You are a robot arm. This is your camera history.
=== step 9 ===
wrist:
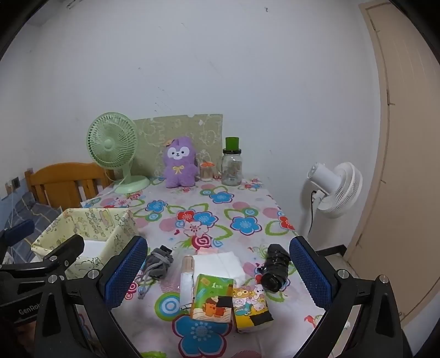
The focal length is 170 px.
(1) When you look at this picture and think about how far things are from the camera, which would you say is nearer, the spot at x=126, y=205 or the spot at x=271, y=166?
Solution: The spot at x=126, y=205
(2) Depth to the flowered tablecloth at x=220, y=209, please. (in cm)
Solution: 50.0 centimetres
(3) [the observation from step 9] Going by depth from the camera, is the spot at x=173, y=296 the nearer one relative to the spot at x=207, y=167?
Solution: Yes
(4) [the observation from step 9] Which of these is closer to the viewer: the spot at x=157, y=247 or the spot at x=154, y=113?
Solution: The spot at x=157, y=247
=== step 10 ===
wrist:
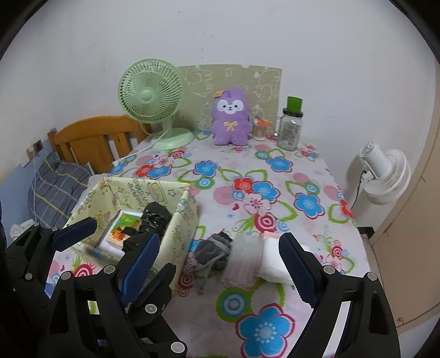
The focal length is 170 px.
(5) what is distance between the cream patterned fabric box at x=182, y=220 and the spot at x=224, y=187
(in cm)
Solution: 19.7 centimetres
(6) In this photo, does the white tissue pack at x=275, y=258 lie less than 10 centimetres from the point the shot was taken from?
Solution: No
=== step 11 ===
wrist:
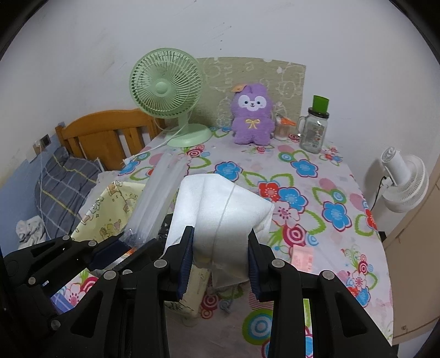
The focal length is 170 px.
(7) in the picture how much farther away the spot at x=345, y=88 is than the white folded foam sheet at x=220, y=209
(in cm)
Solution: 30.8 centimetres
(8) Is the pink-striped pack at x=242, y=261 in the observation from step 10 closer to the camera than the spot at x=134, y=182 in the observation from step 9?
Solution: Yes
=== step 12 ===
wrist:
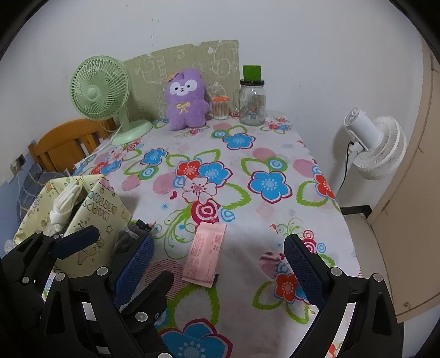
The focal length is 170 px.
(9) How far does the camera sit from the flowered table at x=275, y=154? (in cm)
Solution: 36.6 centimetres
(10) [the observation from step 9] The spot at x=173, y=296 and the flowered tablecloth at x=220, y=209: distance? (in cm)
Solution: 30.3 centimetres
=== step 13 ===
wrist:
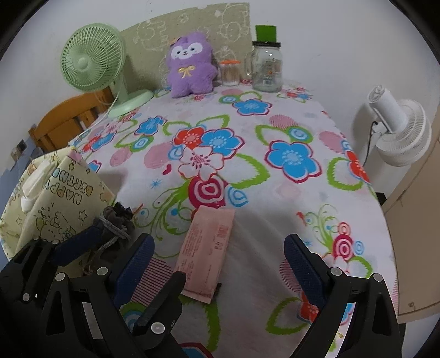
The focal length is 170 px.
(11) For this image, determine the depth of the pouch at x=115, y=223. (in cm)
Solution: 14.4 centimetres
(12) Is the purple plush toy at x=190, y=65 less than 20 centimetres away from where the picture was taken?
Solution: No
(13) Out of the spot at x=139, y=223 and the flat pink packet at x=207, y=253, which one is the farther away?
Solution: The spot at x=139, y=223
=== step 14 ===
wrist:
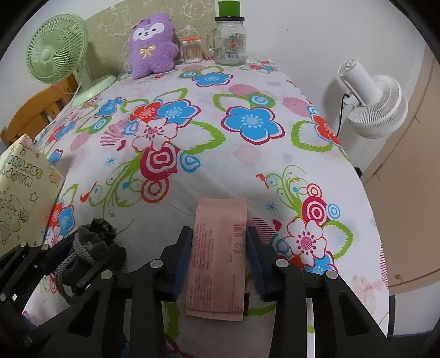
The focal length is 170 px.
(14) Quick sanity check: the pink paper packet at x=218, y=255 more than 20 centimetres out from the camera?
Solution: No
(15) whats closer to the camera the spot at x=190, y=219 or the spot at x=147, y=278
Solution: The spot at x=147, y=278
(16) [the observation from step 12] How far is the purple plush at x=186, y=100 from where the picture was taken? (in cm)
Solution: 46.2 centimetres
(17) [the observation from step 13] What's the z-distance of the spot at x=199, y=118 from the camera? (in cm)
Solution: 31.3 centimetres
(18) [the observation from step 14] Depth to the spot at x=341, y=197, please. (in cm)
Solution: 14.1 centimetres
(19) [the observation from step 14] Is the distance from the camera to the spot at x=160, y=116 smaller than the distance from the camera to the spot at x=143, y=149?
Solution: No
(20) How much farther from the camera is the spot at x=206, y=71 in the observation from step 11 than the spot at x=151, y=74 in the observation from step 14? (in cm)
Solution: 16.3 centimetres
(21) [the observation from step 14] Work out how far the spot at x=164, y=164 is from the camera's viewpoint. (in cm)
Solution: 17.0 centimetres
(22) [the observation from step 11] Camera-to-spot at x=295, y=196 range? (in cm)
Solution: 35.3 centimetres
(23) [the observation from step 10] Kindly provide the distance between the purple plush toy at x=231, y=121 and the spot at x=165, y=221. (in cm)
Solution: 41.5 centimetres
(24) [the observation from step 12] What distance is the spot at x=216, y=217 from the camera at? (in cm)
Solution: 25.7 centimetres
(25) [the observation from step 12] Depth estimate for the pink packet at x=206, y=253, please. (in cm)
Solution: 20.7 centimetres
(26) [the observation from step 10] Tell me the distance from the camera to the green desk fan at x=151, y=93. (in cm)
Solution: 40.4 centimetres
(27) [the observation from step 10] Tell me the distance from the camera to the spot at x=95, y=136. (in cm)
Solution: 73.1 centimetres
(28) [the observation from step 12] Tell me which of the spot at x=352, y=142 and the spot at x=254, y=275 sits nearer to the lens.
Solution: The spot at x=254, y=275
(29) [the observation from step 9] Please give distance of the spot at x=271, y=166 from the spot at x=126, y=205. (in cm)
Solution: 66.0 centimetres
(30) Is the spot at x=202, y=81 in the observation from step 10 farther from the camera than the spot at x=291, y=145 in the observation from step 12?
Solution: Yes
